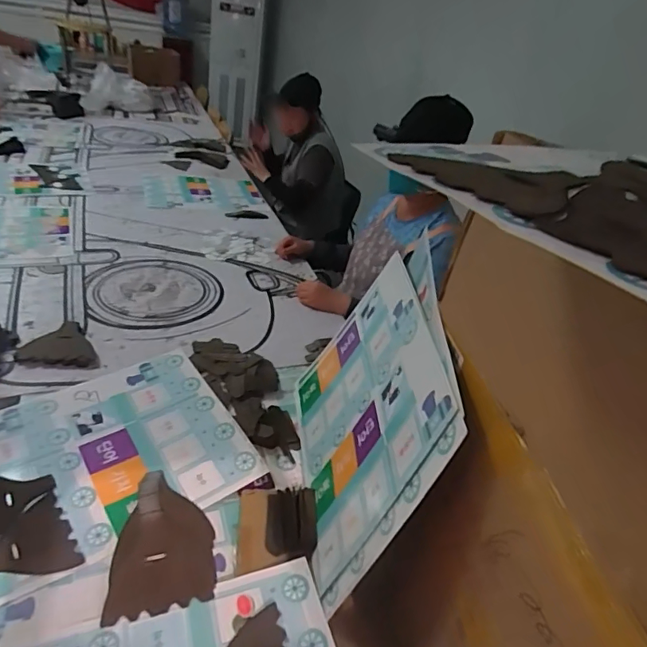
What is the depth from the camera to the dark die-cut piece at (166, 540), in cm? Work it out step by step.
Edge pixels: (160, 472), (132, 621)
Physical span across the view ≈ 23.4 cm
Apparent span = √((160 − 132)² + (621 − 472)²) = 152 px
Focal length ≈ 500 px
Depth = focal length × physical span ÷ apparent span = 500 × 23.4 ÷ 152 = 77.0 cm
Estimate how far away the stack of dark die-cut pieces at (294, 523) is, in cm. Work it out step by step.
Edge pixels: (289, 488), (289, 559)
Physical span across the view ≈ 11.6 cm
Apparent span = 559 − 488 = 71 px
Depth = focal length × physical span ÷ apparent span = 500 × 11.6 ÷ 71 = 81.7 cm
